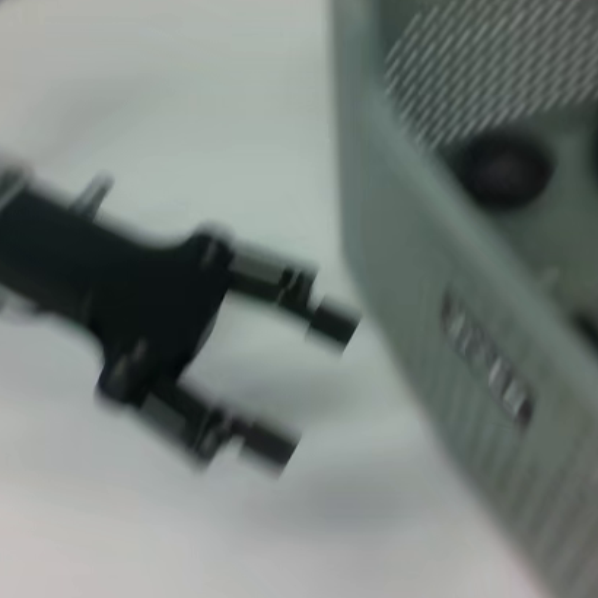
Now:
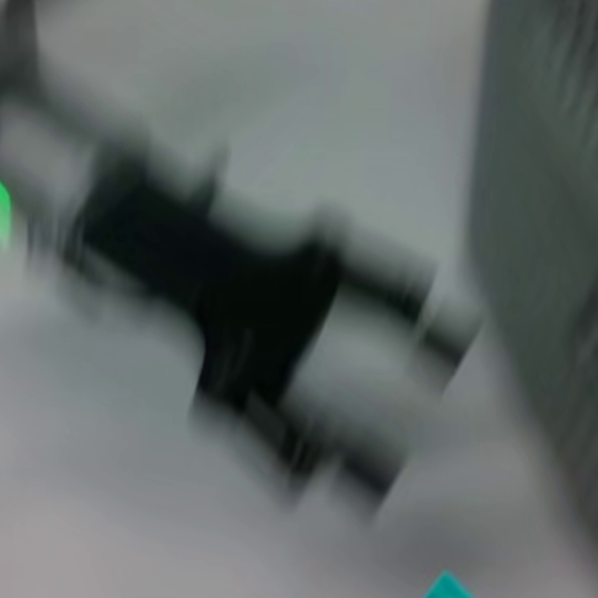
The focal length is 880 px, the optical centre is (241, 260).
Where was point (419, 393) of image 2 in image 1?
[312, 373]
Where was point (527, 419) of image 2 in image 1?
[407, 391]
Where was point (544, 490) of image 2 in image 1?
[423, 455]
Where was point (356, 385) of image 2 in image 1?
[256, 370]
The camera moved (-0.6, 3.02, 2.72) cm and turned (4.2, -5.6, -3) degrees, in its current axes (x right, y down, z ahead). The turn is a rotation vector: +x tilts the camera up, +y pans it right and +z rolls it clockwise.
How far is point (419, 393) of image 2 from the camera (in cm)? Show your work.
Same point in image 1: (312, 373)
Lens distortion: small
With the camera's turn undone = (312, 373) rotated by (-4.2, 5.6, 3) degrees = (393, 447)
Shift in y = 447 − 393 = 54 px
Pixels from centre = 447 − 260 = 187 px
Depth = (focal length × move down − pixels from centre × move ahead) ÷ shift = (880 × 3.02 − 187 × 2.72) ÷ 54 = (2657.6 − 508.64) ÷ 54 = 2148.96 ÷ 54 = 39.8 cm
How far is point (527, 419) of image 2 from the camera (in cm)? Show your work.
Same point in image 1: (407, 391)
Lens distortion: small
With the camera's turn undone = (407, 391) rotated by (-4.2, 5.6, 3) degrees = (492, 473)
Shift in y = 473 − 419 = 54 px
Pixels from centre = 473 − 260 = 213 px
Depth = (focal length × move down − pixels from centre × move ahead) ÷ shift = (880 × 3.02 − 213 × 2.72) ÷ 54 = (2657.6 − 579.36) ÷ 54 = 2078.24 ÷ 54 = 38.5 cm
